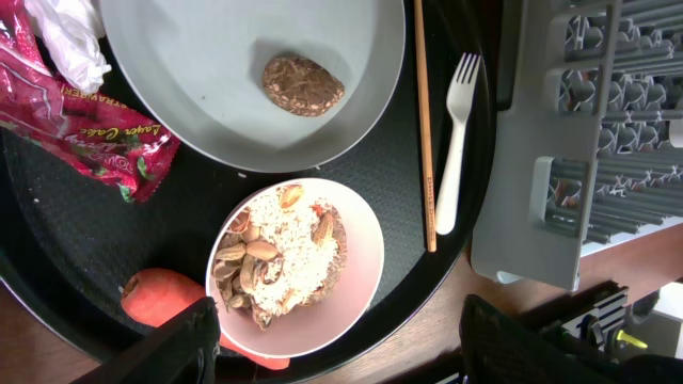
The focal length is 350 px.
In top-left-origin pixel coordinates, is the y of the carrot at (x=160, y=292) minus the y of the white fork at (x=461, y=90) positive or negative?
a: positive b: negative
Answer: a
If this photo were flipped top-to-bottom, on which side of centre would the red wrapper at (x=114, y=144) be: left or right?
a: left b: right
Answer: a
Putting the carrot at (x=160, y=292) and the white fork at (x=461, y=90) in a lunchbox without changing their sideways order in the image, on which side does the white fork at (x=461, y=90) end up: left or right?
a: right b: left
Answer: a
To push the red wrapper at (x=114, y=144) off the farther of the photo's left and right edges, which side of it do I poke, right or left?
a: right b: left
Answer: b
Sweeping a sheet leftward across the whole view, which ends up covered last: the white tissue wad at (x=67, y=17) or the white fork at (x=461, y=90)?
a: the white tissue wad b: the white fork
Answer: a
Seen from the wrist camera, if the white tissue wad at (x=67, y=17) were carried over to a box held by the gripper, which way would the white tissue wad at (x=67, y=17) move, left or right?
a: right b: left
Answer: a
